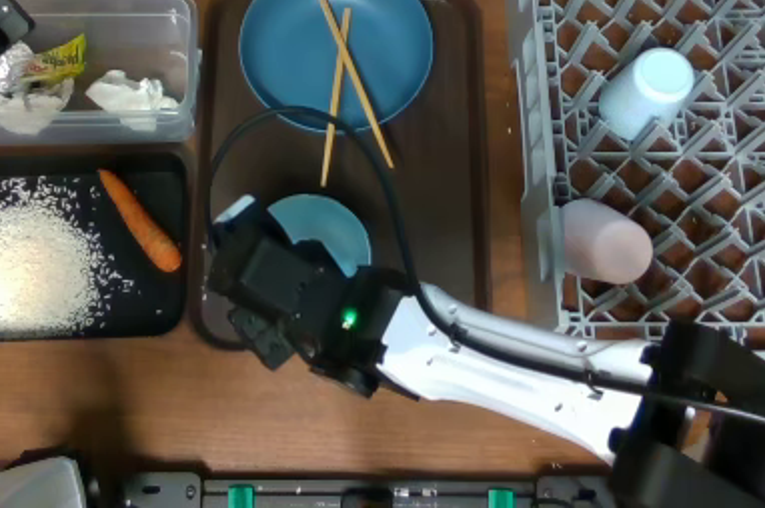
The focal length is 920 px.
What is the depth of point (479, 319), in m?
0.548
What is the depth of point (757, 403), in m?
0.445
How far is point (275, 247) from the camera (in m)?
0.642
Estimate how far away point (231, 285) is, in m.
0.650
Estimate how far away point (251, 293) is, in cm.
65.3
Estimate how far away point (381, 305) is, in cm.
60.5
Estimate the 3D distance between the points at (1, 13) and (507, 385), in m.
0.409
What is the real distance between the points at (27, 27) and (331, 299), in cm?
28.5
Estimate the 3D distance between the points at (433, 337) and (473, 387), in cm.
4.4
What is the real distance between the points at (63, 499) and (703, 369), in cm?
44.8
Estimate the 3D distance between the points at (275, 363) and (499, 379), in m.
0.292
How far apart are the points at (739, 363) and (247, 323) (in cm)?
41.0
